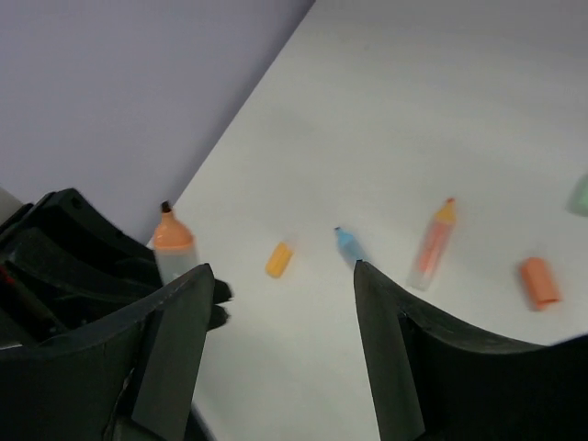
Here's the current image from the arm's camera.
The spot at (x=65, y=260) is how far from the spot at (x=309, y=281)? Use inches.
about 11.8 inches

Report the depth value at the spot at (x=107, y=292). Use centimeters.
about 20.5 centimeters

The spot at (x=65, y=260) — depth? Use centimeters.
about 19.3 centimeters

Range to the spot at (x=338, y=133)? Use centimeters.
about 51.9 centimeters

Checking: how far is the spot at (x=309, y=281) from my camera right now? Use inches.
about 17.8 inches

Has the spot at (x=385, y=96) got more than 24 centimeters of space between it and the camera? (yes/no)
yes

